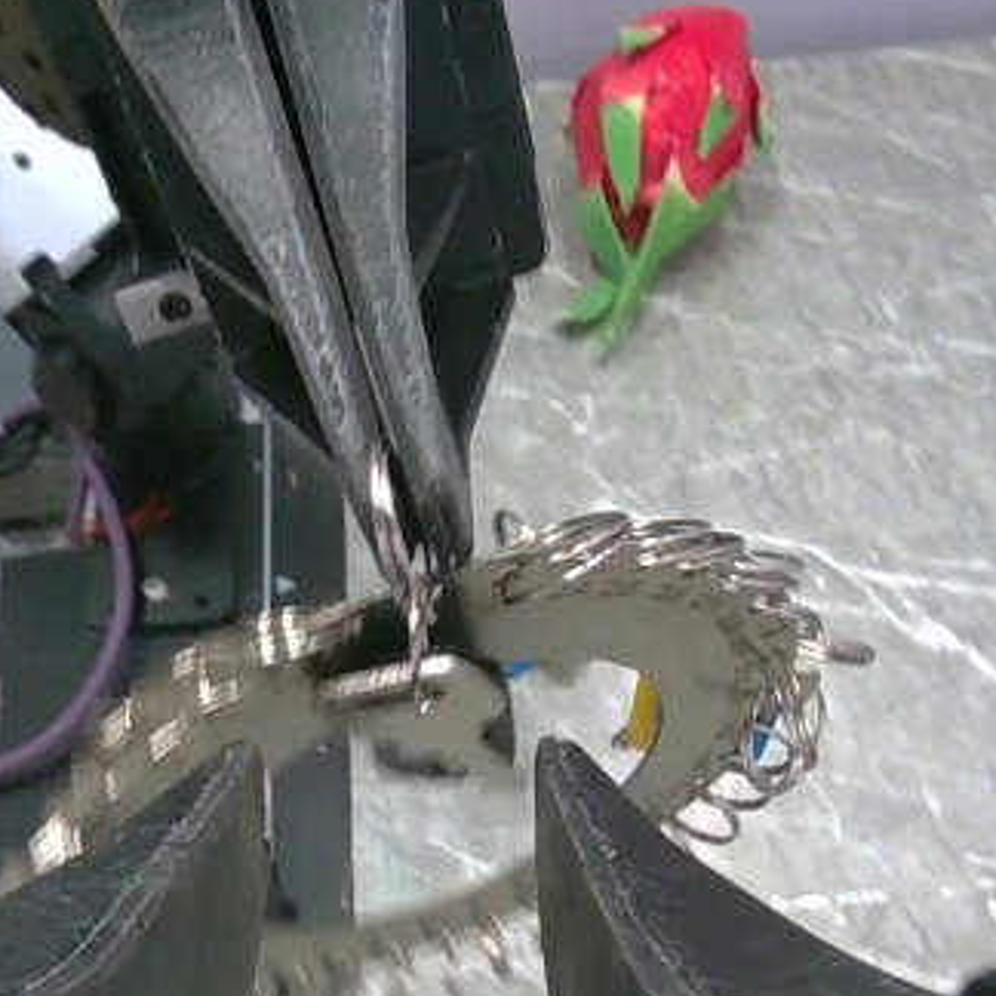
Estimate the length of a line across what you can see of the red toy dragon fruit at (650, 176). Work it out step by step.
Real size ≈ 8.0 cm
Edges: (579, 176), (736, 176)
Size in pixels = 736 - 579 = 157 px
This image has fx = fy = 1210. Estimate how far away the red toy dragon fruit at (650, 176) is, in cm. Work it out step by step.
Distance from the camera = focal length * real size / size in pixels = 1210 * 8.0 / 157 = 61.7 cm
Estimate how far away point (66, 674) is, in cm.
54.9
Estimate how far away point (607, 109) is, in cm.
59.1
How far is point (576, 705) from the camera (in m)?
0.531
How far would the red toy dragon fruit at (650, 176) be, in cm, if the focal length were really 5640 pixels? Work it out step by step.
Distance from the camera = focal length * real size / size in pixels = 5640 * 8.0 / 157 = 287.4 cm
